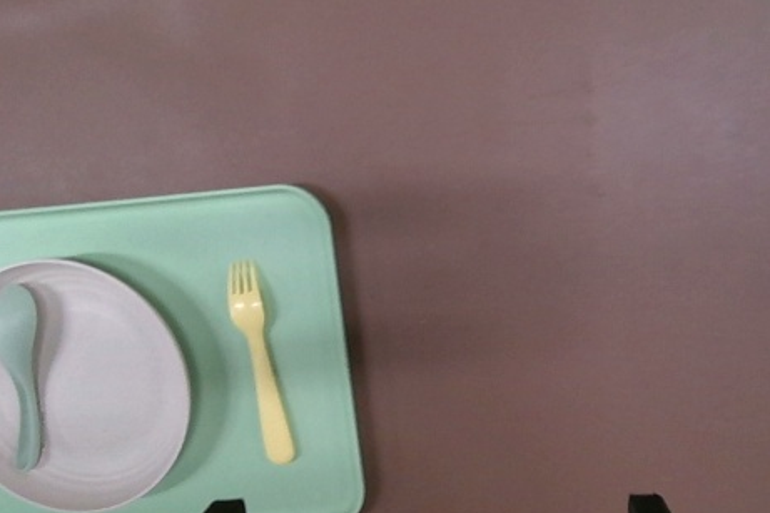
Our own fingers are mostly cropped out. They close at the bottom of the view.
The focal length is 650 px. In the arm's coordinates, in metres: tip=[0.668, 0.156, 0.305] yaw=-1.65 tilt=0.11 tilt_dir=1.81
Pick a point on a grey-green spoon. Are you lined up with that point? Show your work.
Grey-green spoon: pixel (12, 325)
Going straight down, the gripper lands at: (507, 289)
Gap right in the picture ≈ -0.357 m
Gap up in the picture ≈ -0.020 m
Picture right, in the arm's axes = (cos(yaw), sin(yaw)) = (cos(-1.65), sin(-1.65)) = (-0.079, -0.997)
Picture up, in the arm's axes = (-sin(yaw), cos(yaw)) = (0.997, -0.079)
Move = gap right × picture right + gap up × picture up = -0.357 × (-0.079, -0.997) + (-0.020) × (0.997, -0.079) = (0.008, 0.358) m
Goal = tip + move = (0.668, 0.156) + (0.008, 0.358) = (0.676, 0.514) m
Distance to move = √(0.008² + 0.358²) = 0.358 m
Lined up (within 0.02 m)? 0.358 ≥ 0.02, so no
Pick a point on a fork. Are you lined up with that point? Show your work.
Fork: pixel (246, 299)
Going straight down, the gripper lands at: (507, 289)
Gap right in the picture ≈ -0.190 m
Gap up in the picture ≈ -0.006 m
Picture right, in the arm's axes = (cos(yaw), sin(yaw)) = (cos(-1.65), sin(-1.65)) = (-0.079, -0.997)
Picture up, in the arm's axes = (-sin(yaw), cos(yaw)) = (0.997, -0.079)
Move = gap right × picture right + gap up × picture up = -0.190 × (-0.079, -0.997) + (-0.006) × (0.997, -0.079) = (0.009, 0.190) m
Goal = tip + move = (0.668, 0.156) + (0.009, 0.190) = (0.677, 0.346) m
Distance to move = √(0.009² + 0.190²) = 0.190 m
Lined up (within 0.02 m)? 0.190 ≥ 0.02, so no
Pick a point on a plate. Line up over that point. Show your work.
Plate: pixel (112, 375)
Going straight down, the gripper lands at: (507, 289)
Gap right in the picture ≈ -0.301 m
Gap up in the picture ≈ -0.065 m
Picture right, in the arm's axes = (cos(yaw), sin(yaw)) = (cos(-1.65), sin(-1.65)) = (-0.079, -0.997)
Picture up, in the arm's axes = (-sin(yaw), cos(yaw)) = (0.997, -0.079)
Move = gap right × picture right + gap up × picture up = -0.301 × (-0.079, -0.997) + (-0.065) × (0.997, -0.079) = (-0.041, 0.305) m
Goal = tip + move = (0.668, 0.156) + (-0.041, 0.305) = (0.627, 0.461) m
Distance to move = √((-0.041)² + 0.305²) = 0.308 m
Lined up before moving (within 0.02 m)? 0.308 ≥ 0.02, so no
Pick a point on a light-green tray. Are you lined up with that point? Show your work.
Light-green tray: pixel (171, 246)
Going straight down, the gripper lands at: (507, 289)
Gap right in the picture ≈ -0.246 m
Gap up in the picture ≈ 0.034 m
Picture right, in the arm's axes = (cos(yaw), sin(yaw)) = (cos(-1.65), sin(-1.65)) = (-0.079, -0.997)
Picture up, in the arm's axes = (-sin(yaw), cos(yaw)) = (0.997, -0.079)
Move = gap right × picture right + gap up × picture up = -0.246 × (-0.079, -0.997) + 0.034 × (0.997, -0.079) = (0.053, 0.243) m
Goal = tip + move = (0.668, 0.156) + (0.053, 0.243) = (0.721, 0.399) m
Distance to move = √(0.053² + 0.243²) = 0.249 m
Lined up (within 0.02 m)? 0.249 ≥ 0.02, so no
